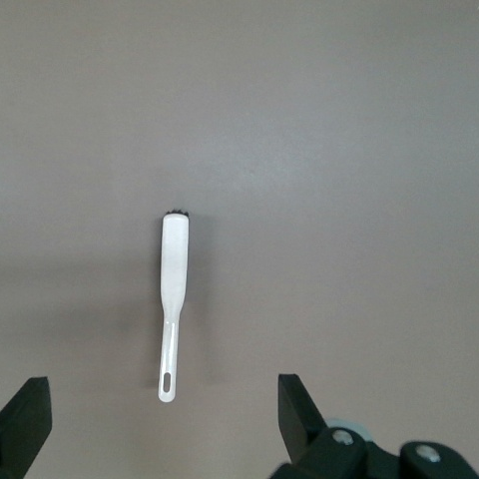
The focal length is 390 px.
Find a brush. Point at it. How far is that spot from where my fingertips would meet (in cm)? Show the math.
Where the fingertips would meet: at (164, 381), depth ≈ 16.4 cm
Brush: at (172, 299), depth ≈ 57.5 cm
Ahead = object depth − fingertip depth = 57.5 − 16.4 = 41.1 cm
Right of the fingertips ≈ -1.6 cm
Down from the fingertips ≈ 2.8 cm
Total distance = √(ahead² + right² + down²) = √(41.1² + (-1.6)² + 2.8²) = 41.2 cm
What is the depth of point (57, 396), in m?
0.651
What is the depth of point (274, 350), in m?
0.635
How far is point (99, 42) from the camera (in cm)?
59.7
